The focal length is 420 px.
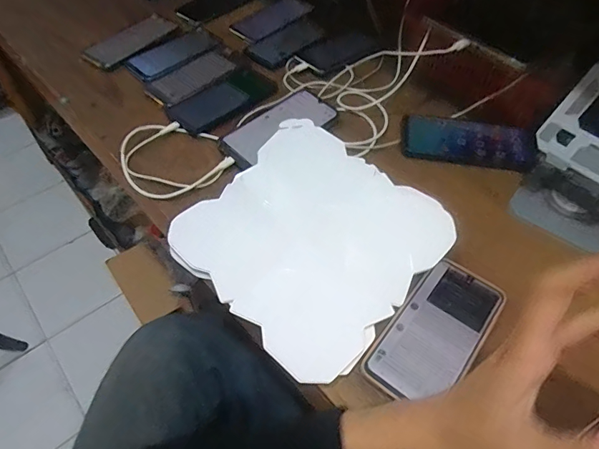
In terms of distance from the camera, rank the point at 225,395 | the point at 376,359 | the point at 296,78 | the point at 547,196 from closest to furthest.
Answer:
the point at 376,359 < the point at 225,395 < the point at 547,196 < the point at 296,78

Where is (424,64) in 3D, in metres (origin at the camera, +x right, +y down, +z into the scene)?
(0.192, -0.249, 0.666)

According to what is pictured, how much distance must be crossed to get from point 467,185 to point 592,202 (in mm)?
141

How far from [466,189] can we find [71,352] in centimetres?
119.1

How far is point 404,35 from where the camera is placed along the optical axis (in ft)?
2.184

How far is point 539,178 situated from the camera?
1.858 feet

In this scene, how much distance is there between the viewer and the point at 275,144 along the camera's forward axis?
0.555 metres

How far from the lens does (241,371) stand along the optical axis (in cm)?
49.1

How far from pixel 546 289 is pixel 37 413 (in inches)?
52.98

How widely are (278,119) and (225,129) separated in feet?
0.277

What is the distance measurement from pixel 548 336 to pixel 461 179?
374 mm

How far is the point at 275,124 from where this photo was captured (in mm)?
576

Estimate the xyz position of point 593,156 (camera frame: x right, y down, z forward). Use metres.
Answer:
(0.329, -0.076, 0.492)

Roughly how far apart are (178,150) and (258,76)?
0.192 m

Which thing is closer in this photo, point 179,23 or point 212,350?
point 212,350

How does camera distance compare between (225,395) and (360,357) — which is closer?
(360,357)

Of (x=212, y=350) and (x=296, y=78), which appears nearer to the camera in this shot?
(x=212, y=350)

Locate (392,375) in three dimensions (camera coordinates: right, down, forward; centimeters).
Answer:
(8.7, 14.2, 40.0)

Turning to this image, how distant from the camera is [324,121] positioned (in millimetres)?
594

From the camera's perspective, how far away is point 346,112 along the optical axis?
62.2cm

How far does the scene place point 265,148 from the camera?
555mm

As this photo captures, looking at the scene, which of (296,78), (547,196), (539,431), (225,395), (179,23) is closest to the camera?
(539,431)

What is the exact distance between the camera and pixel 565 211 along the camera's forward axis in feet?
1.757
